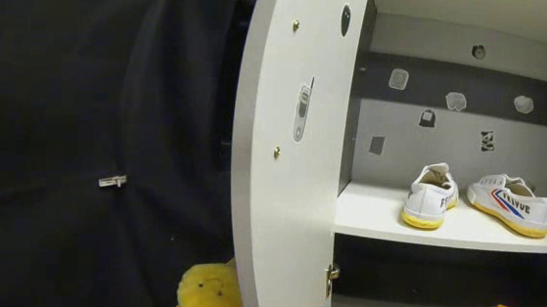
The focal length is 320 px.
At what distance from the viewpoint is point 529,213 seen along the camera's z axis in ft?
1.123

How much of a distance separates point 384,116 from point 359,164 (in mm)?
133

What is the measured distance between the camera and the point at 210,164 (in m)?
0.931

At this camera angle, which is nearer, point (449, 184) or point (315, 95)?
point (315, 95)

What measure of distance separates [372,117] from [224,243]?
64.7cm

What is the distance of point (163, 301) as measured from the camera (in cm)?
101.8

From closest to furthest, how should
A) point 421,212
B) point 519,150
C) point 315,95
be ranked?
point 315,95, point 421,212, point 519,150

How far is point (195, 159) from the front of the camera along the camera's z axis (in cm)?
94.0

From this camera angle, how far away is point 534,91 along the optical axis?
0.487 meters

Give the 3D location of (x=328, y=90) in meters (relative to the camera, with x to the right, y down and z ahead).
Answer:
(0.057, -0.079, 0.335)

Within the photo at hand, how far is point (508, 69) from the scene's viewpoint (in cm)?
51.1

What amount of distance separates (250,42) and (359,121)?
521 millimetres

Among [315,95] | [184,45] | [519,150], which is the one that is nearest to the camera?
[315,95]

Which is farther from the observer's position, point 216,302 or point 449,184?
point 216,302

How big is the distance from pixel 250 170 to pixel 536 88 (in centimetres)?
65.7

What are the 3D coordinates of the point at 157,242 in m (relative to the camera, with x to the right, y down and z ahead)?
(-0.428, 0.322, 0.991)

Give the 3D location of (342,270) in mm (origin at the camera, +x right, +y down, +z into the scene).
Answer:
(125, 267, 581)

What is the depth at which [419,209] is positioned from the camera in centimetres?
41.9

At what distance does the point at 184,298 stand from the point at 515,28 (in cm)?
98.9

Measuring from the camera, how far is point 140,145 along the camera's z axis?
946 millimetres

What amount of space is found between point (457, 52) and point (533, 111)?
0.762 ft

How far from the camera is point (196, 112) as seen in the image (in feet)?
3.006

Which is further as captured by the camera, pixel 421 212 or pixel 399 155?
pixel 399 155
